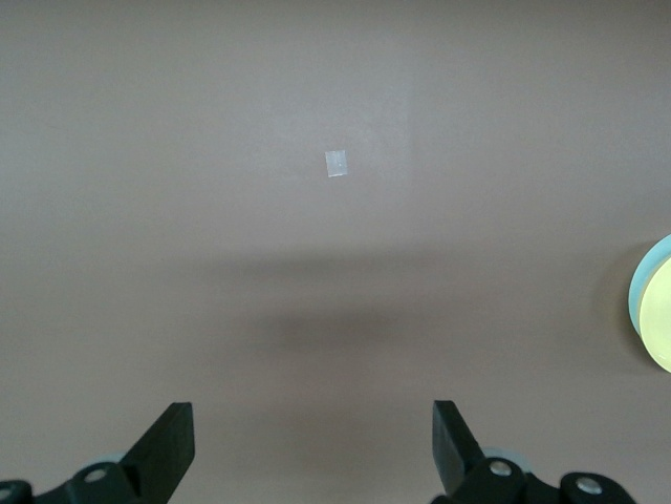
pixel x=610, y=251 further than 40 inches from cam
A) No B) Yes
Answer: A
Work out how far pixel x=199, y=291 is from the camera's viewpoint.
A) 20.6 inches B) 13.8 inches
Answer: A
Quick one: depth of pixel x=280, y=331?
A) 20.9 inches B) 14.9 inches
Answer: A
